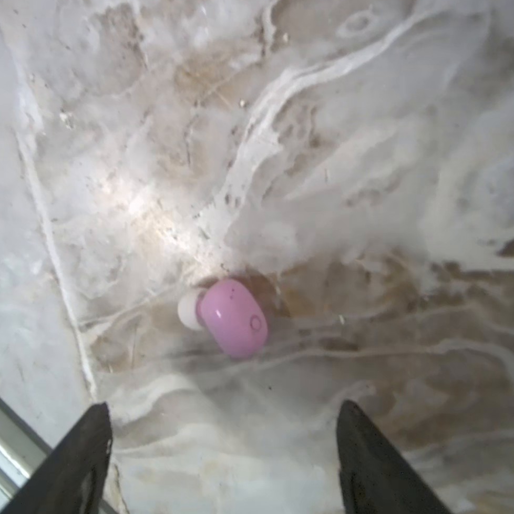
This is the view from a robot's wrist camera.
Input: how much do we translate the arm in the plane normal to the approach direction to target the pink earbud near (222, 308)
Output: 0.1 centimeters to the left and 2.3 centimeters up in the gripper's own frame.
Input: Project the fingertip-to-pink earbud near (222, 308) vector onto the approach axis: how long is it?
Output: Around 1.7 centimeters to go.
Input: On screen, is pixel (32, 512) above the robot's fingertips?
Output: No.
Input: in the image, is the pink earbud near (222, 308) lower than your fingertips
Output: No.
